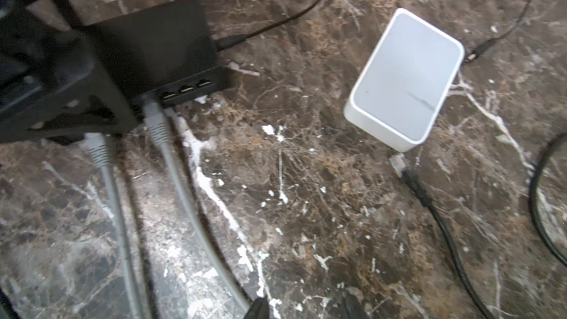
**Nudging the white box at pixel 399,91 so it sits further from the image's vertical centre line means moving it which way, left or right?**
right

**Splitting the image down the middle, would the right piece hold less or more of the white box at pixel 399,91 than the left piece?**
more

